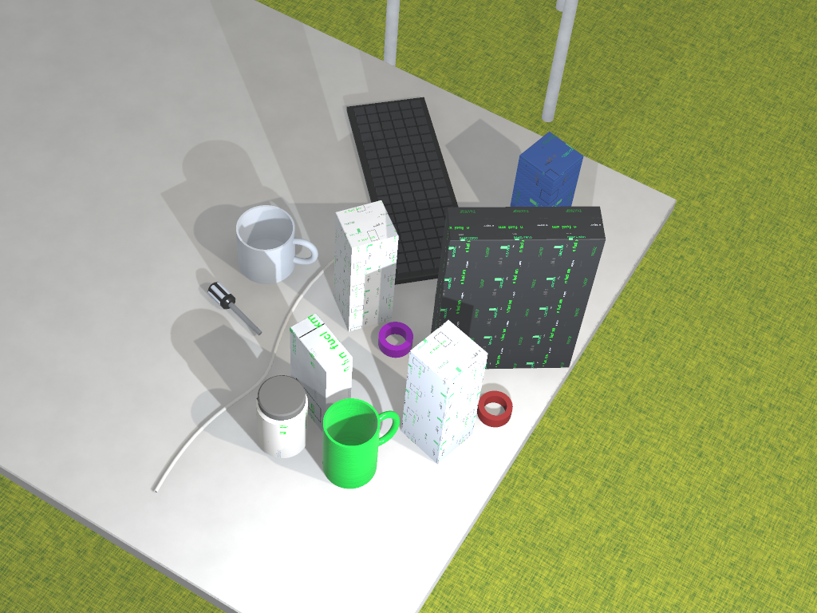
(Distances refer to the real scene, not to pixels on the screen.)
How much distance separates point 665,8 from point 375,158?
1.538 meters

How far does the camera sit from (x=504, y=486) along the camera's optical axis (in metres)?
2.633

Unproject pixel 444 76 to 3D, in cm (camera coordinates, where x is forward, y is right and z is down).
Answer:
(325.3, 8.5, -54.9)

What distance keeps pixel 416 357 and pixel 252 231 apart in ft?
1.441

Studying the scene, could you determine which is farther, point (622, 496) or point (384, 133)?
point (622, 496)

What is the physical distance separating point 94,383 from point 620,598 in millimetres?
1111

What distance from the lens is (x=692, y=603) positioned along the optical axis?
2.517m

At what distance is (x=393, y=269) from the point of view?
74.93 inches

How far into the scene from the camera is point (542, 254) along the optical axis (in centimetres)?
174.6

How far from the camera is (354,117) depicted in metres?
2.214

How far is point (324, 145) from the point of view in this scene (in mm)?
2194

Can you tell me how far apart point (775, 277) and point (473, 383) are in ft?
4.598

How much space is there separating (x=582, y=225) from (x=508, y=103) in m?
1.523

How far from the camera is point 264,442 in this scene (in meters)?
1.842

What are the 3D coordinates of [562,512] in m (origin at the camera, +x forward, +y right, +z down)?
(2.609, 0.295, 0.393)

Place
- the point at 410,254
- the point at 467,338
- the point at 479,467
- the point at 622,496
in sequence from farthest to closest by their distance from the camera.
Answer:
the point at 622,496 > the point at 410,254 > the point at 479,467 > the point at 467,338

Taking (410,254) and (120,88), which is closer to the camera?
(410,254)

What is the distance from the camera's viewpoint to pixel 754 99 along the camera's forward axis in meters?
3.268

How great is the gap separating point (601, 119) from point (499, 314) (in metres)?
1.458

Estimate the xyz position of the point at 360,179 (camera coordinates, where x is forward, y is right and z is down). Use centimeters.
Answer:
(215.8, -7.6, -20.1)

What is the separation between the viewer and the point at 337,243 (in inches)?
74.91

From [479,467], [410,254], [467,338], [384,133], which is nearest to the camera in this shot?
[467,338]

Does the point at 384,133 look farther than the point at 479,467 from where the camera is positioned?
Yes
